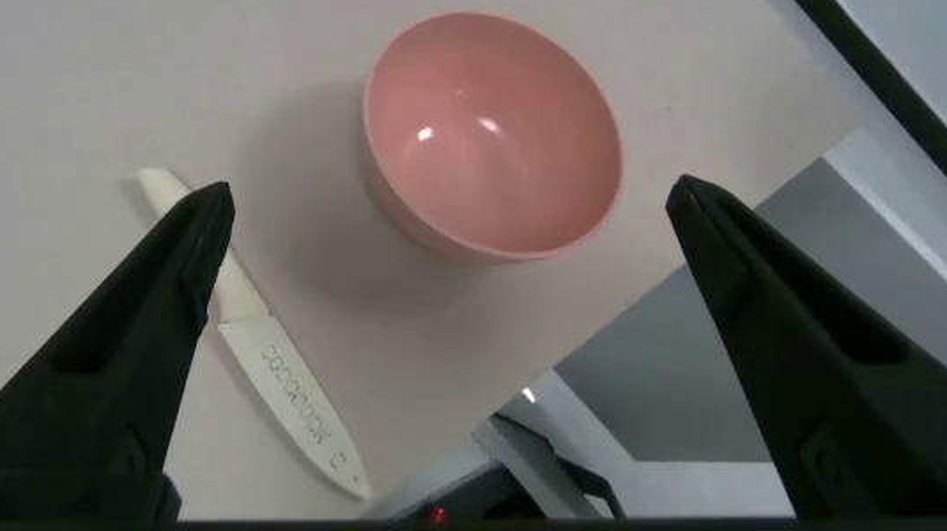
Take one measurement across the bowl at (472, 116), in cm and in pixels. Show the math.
Physical span ≈ 15.6 cm
Edge pixels: (394, 38), (588, 232)
Apparent span = √((588 - 394)² + (232 - 38)²) = 274 px
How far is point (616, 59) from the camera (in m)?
0.483
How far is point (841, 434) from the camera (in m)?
0.078
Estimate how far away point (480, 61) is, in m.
0.363
